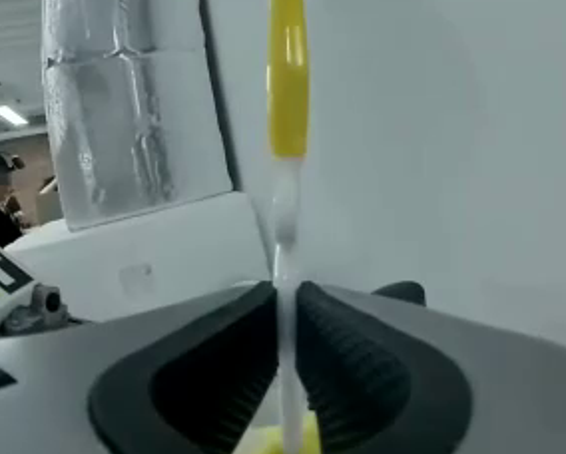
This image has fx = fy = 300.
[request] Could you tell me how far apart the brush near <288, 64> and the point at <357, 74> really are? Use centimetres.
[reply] roughly 26.1 centimetres
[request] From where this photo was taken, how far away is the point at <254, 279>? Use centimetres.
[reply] roughly 63.1 centimetres
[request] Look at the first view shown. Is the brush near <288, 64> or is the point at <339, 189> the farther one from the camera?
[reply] the point at <339, 189>
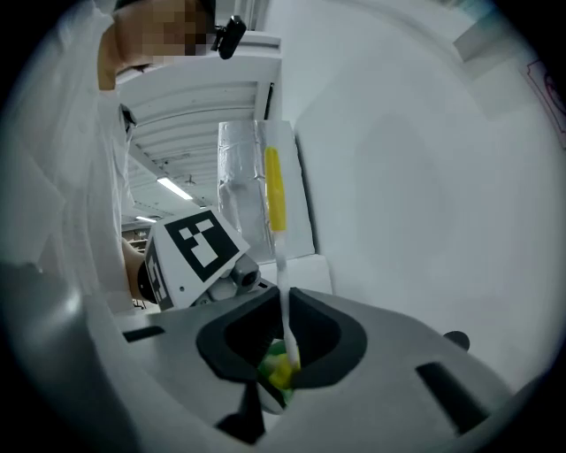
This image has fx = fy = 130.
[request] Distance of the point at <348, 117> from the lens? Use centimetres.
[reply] roughly 30.0 centimetres
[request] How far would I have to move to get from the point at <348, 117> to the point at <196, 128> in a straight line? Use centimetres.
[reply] roughly 202.1 centimetres
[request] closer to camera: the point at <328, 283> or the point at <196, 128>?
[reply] the point at <328, 283>
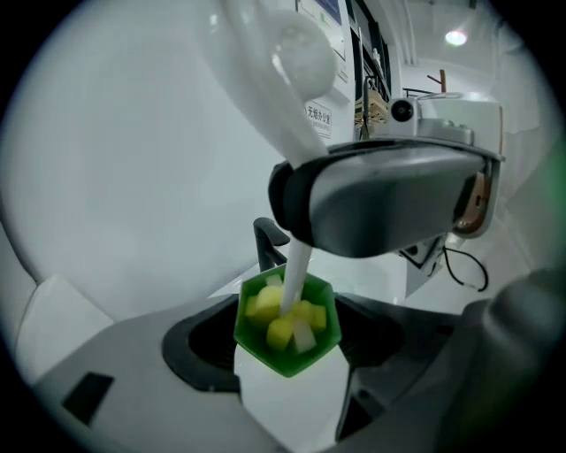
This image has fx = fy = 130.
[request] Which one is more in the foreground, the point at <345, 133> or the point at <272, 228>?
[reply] the point at <272, 228>
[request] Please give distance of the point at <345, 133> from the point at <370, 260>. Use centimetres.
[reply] roughly 57.8 centimetres
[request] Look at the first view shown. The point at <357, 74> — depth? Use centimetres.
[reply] roughly 31.9 centimetres
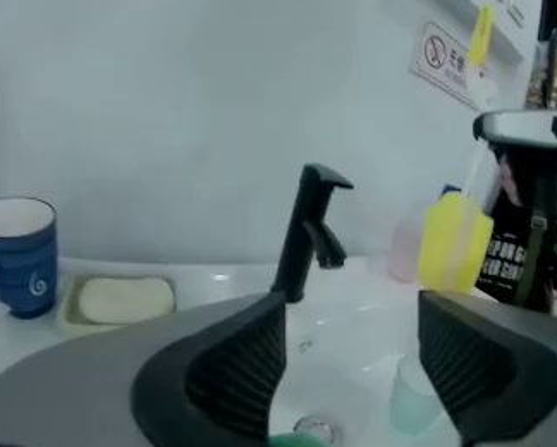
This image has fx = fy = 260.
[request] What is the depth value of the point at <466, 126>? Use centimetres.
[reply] roughly 45.1 centimetres
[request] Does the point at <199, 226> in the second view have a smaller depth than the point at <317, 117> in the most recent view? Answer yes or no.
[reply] yes
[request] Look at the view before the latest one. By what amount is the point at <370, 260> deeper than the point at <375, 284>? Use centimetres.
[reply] roughly 7.1 centimetres
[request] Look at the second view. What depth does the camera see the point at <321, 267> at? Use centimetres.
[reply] roughly 45.7 centimetres
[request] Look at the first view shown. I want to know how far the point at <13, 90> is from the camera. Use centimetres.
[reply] roughly 320.7 centimetres
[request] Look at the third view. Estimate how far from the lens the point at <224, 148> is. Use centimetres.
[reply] roughly 23.7 centimetres
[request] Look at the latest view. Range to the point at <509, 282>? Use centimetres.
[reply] roughly 47.0 centimetres
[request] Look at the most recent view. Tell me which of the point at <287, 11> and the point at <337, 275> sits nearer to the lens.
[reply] the point at <287, 11>
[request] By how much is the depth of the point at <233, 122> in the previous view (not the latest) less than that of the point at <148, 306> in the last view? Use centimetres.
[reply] 6.8 centimetres
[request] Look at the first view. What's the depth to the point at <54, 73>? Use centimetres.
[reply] roughly 46.1 centimetres
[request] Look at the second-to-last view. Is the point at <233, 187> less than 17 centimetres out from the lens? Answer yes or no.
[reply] no
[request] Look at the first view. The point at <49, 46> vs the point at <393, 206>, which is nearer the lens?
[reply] the point at <393, 206>
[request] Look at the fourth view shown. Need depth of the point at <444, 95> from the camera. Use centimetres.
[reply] roughly 40.2 centimetres
